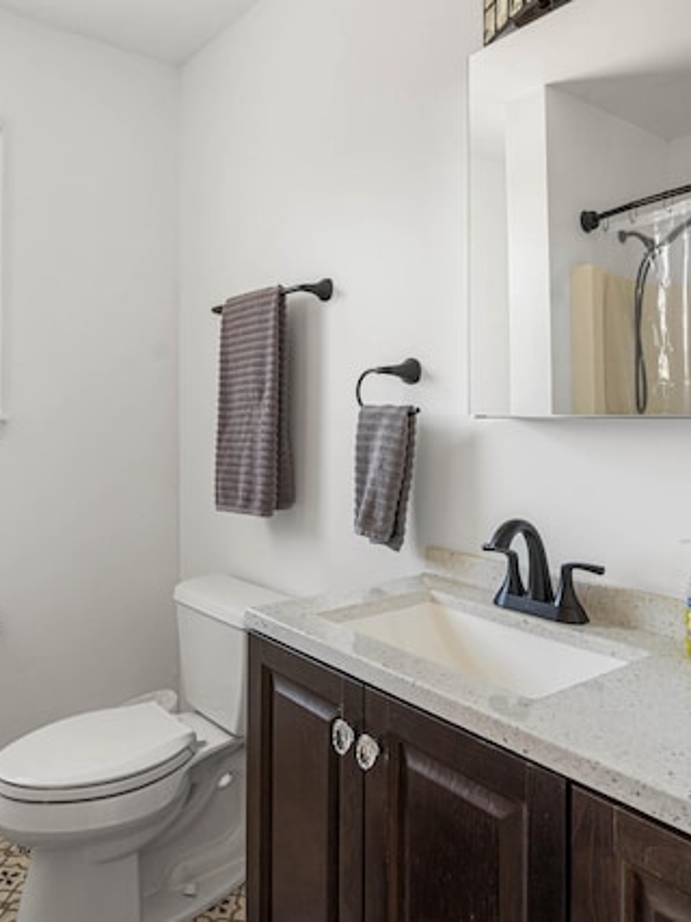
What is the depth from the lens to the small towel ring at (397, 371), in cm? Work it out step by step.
Opposite edges: (354, 392), (421, 363)
Actual size parallel to the image plane ≈ 16.6 cm
Size in pixels = √((421 − 354)² + (392 − 363)²) = 73 px
Focal length ≈ 660 px
Distance from the camera = focal length × actual size ÷ size in pixels = 660 × 16.6 ÷ 73 = 150.1 cm
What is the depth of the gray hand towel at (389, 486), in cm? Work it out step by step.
Opposite edges: (389, 404), (378, 545)
Actual size parallel to the image plane ≈ 30.6 cm
Size in pixels = √((389 − 378)² + (545 − 404)²) = 141 px
Distance from the camera = focal length × actual size ÷ size in pixels = 660 × 30.6 ÷ 141 = 143.2 cm
